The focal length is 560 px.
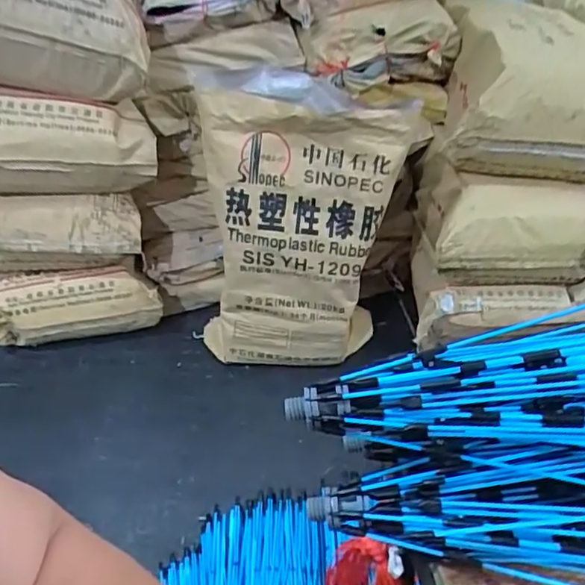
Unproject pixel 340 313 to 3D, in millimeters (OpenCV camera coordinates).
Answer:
(128, 54, 1497)

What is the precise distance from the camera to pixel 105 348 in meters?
1.821

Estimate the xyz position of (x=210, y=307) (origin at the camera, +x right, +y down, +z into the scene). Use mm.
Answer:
(-284, 53, 1964)

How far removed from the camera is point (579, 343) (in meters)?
0.327

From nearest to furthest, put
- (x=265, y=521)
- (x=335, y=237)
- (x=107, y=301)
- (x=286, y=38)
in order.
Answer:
(x=265, y=521) → (x=335, y=237) → (x=286, y=38) → (x=107, y=301)

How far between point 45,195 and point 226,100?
68.2cm

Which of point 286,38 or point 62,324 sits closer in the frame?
point 286,38

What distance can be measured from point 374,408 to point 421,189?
65.12 inches

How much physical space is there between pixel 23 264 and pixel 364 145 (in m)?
1.100

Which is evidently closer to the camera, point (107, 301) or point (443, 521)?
point (443, 521)

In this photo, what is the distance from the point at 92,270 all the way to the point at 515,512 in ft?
5.280

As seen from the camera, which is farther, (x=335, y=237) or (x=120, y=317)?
(x=120, y=317)

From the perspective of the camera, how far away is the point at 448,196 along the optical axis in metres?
1.591

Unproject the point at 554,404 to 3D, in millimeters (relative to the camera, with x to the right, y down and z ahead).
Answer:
(150, 64, 322)

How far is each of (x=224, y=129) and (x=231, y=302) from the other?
0.459m

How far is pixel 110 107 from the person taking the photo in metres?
1.545

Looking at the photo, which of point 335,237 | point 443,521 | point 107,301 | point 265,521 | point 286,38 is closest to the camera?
point 443,521

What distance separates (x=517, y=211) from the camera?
145.4 centimetres

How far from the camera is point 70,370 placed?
183.6cm

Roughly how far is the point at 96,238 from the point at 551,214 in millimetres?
1245

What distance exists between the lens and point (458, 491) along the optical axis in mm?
310

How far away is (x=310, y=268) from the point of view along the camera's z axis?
1412 millimetres

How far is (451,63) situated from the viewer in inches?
61.49
